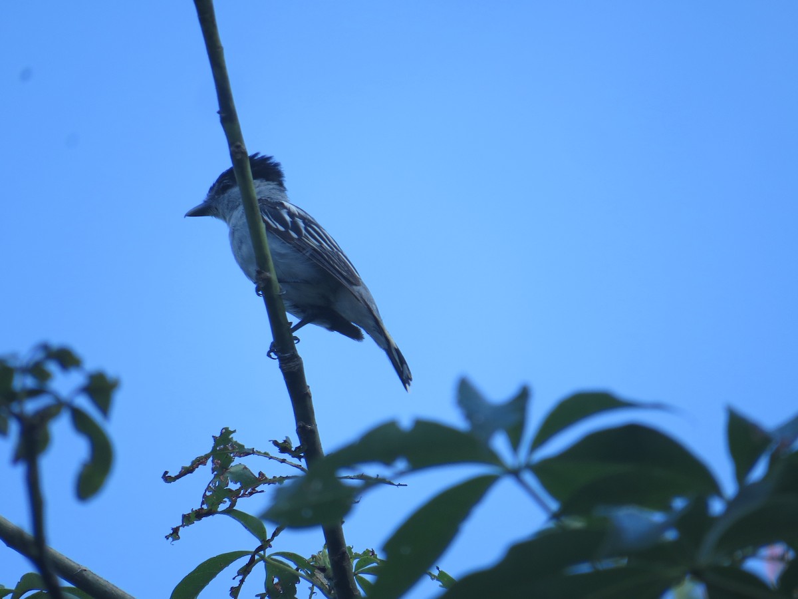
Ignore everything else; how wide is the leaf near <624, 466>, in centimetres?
About 3.7 cm
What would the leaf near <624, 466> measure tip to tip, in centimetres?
About 8.5 cm
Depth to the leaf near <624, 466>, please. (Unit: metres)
About 0.584 m
